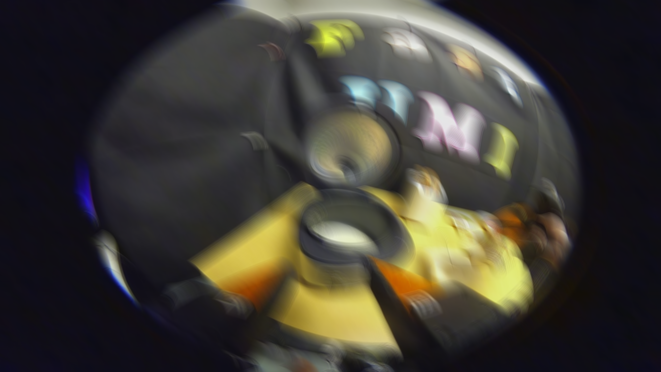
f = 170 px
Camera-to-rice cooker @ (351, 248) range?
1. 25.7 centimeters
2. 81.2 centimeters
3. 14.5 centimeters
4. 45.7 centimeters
1.
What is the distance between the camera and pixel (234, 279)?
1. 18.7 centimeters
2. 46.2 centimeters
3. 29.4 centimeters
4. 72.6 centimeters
3.
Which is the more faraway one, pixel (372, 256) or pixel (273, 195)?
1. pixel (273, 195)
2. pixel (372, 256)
1.
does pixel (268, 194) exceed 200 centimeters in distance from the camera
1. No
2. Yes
1.
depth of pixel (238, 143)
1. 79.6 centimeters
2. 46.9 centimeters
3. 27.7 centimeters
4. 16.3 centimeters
1.
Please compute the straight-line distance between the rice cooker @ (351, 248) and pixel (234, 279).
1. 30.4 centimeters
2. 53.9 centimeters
1.
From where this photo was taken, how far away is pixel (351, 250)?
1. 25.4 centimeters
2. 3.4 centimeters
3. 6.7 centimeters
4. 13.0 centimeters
1.
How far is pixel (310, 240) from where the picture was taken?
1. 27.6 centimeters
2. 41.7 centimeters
1.
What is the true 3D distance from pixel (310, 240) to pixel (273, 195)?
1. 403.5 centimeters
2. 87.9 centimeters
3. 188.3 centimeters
2.
